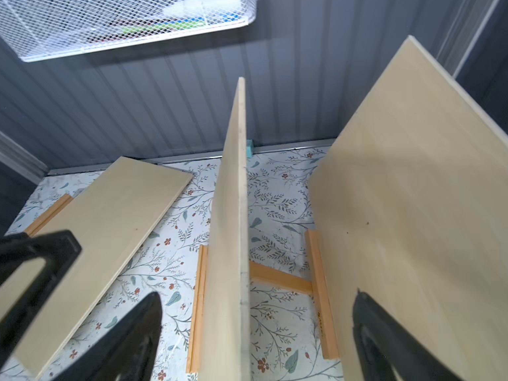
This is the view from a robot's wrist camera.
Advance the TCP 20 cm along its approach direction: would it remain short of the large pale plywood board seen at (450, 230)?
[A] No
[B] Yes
[A]
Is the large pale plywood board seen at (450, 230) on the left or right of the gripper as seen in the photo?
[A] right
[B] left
[A]
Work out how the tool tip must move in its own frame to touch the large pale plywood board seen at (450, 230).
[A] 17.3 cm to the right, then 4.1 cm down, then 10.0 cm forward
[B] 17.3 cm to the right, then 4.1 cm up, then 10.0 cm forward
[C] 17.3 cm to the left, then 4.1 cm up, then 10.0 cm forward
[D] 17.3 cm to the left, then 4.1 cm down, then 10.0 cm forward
[A]
